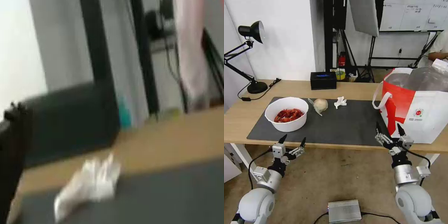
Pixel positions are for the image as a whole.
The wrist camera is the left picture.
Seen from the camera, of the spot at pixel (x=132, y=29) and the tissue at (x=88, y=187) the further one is the spot at pixel (x=132, y=29).
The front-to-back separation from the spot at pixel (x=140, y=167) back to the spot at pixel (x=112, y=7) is 81 centimetres.
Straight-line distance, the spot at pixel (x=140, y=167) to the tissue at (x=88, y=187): 11 centimetres.
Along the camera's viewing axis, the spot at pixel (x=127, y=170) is 60 centimetres out.
